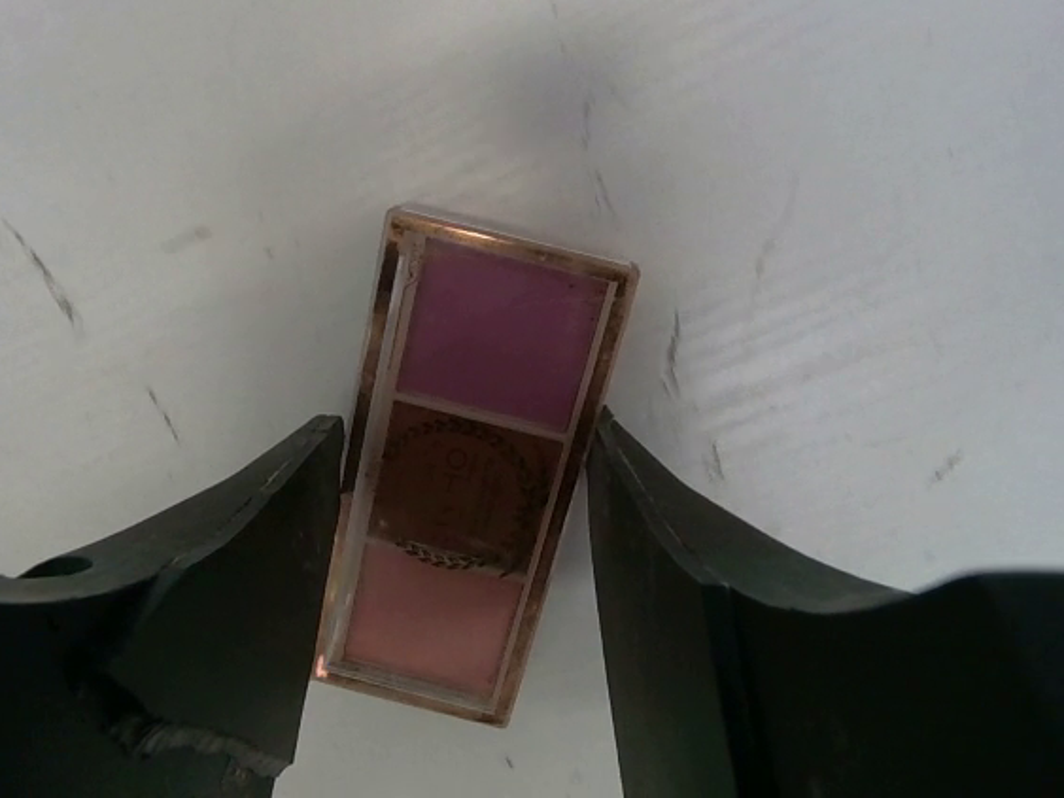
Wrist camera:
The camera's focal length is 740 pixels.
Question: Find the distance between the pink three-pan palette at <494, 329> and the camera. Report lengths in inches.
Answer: 6 inches.

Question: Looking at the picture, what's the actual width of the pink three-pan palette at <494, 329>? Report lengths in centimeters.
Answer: 5 centimeters.

